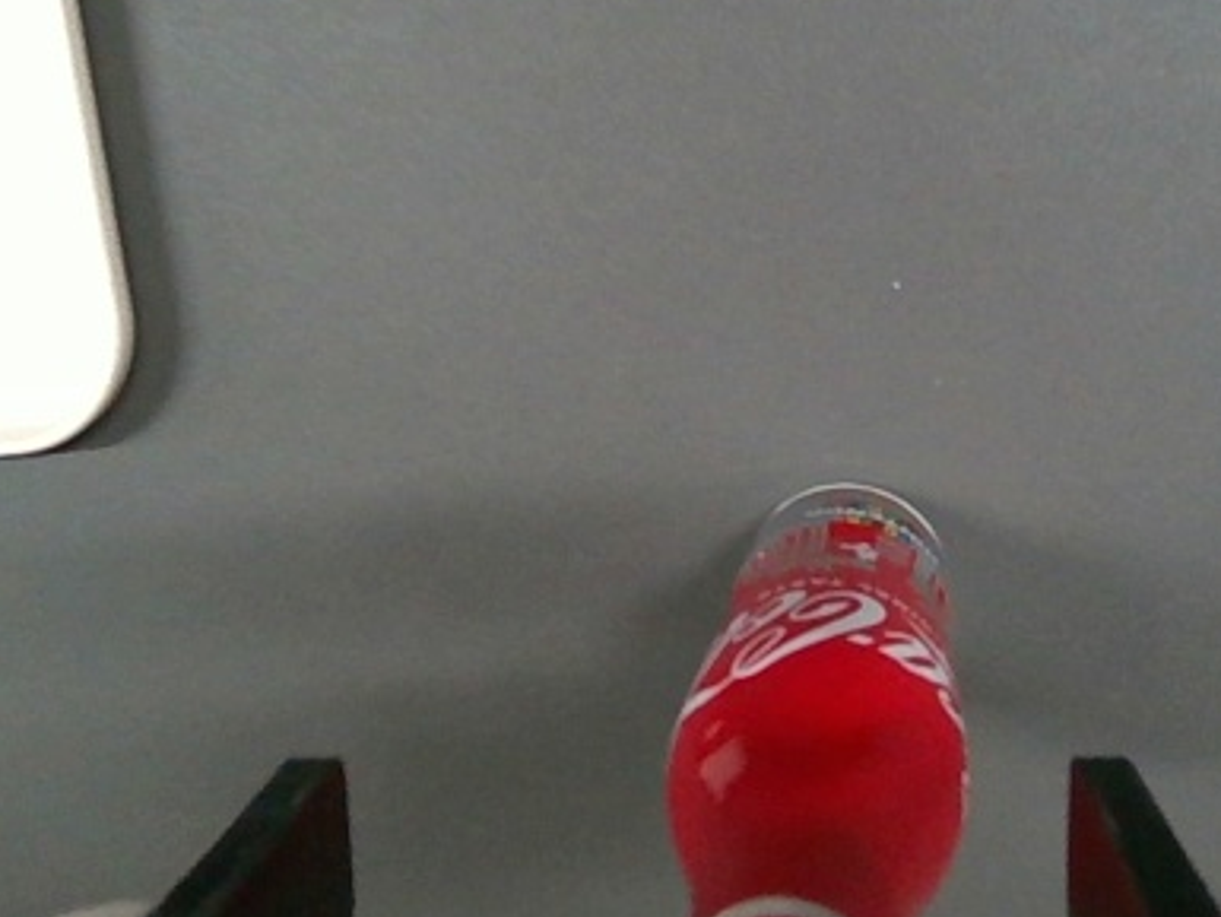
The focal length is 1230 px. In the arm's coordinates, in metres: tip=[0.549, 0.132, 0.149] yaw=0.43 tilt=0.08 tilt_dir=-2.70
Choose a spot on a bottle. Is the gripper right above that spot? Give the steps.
Bottle: pixel (822, 785)
Spot straight below the gripper: (734, 654)
Error right in the picture: about 0.016 m
Error up in the picture: about -0.009 m
Picture right, in the arm's axes = (cos(yaw), sin(yaw)) = (cos(0.43), sin(0.43)) = (0.909, 0.417)
Picture up, in the arm's axes = (-sin(yaw), cos(yaw)) = (-0.417, 0.909)
Move = error right * picture right + error up * picture up = 0.016 * (0.909, 0.417) + (-0.009) * (-0.417, 0.909) = (0.018, -0.002) m
Goal = tip + move = (0.549, 0.132) + (0.018, -0.002) = (0.567, 0.130) m
Length of the move = sqrt(0.018^2 + (-0.002)^2) = 0.018 m
Lined up (within 0.02 m)? 0.018 < 0.02, so yes
